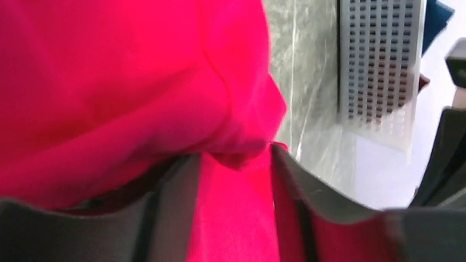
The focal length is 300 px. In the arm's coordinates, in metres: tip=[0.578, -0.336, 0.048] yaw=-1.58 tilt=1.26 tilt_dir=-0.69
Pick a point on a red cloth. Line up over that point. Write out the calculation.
Red cloth: pixel (135, 56)
Where the gripper would land: (230, 148)
Error right in the picture ≈ -0.049 m
Error up in the picture ≈ 0.040 m
Picture right, in the arm's axes = (cos(yaw), sin(yaw)) = (cos(-1.58), sin(-1.58)) = (-0.009, -1.000)
Picture up, in the arm's axes = (-sin(yaw), cos(yaw)) = (1.000, -0.009)
Move = error right * picture right + error up * picture up = -0.049 * (-0.009, -1.000) + 0.040 * (1.000, -0.009) = (0.040, 0.049) m
Target = tip + move = (0.578, -0.336) + (0.040, 0.049) = (0.618, -0.287) m
Length of the move = sqrt(0.040^2 + 0.049^2) = 0.063 m
Lined up before the move (within 0.02 m)? 0.063 >= 0.02, so no
